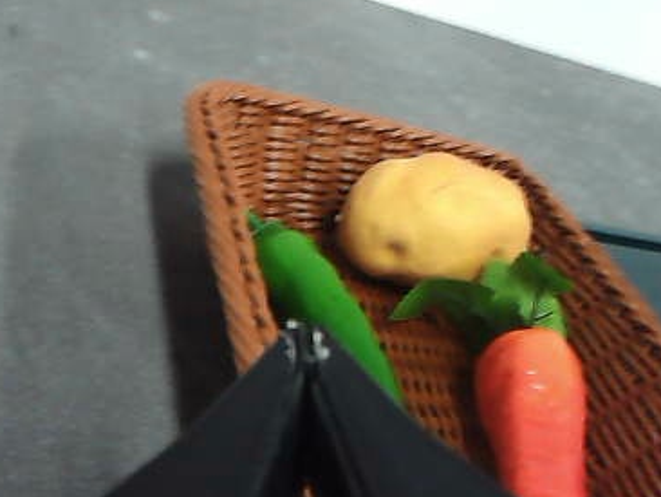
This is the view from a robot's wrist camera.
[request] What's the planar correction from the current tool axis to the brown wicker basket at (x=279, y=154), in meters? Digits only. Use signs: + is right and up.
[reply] [-0.014, -0.051]
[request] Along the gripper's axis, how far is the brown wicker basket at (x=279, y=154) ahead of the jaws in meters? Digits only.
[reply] 0.268
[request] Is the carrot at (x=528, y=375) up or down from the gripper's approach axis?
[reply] down
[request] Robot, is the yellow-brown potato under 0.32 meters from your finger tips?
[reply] Yes
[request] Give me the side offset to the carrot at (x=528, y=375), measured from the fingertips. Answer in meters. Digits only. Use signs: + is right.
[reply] 0.081
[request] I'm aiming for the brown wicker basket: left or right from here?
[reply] left
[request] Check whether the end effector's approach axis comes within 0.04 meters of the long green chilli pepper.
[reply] No
